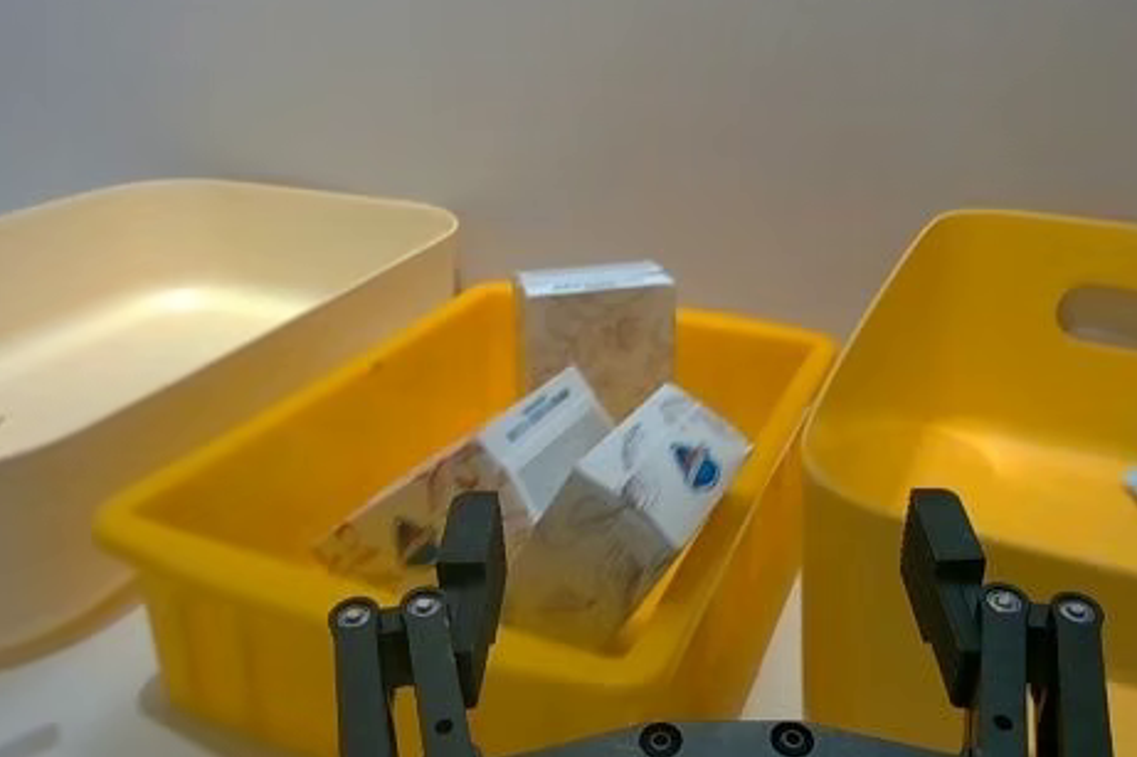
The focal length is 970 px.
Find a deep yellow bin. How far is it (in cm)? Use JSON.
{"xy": [965, 390], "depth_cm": 48.2}
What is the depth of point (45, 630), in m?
0.325
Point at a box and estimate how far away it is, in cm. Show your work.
Position in the image: (603, 321)
Endpoints: (522, 346), (675, 337)
Size in the image = sqrt((675 - 522)^2 + (346 - 337)^2) = 153 px
Real size: about 6.2 cm
Distance from the camera = focal length * real size / size in the image = 970 * 6.2 / 153 = 39.3 cm
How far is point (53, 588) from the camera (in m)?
0.322
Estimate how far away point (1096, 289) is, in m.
0.450
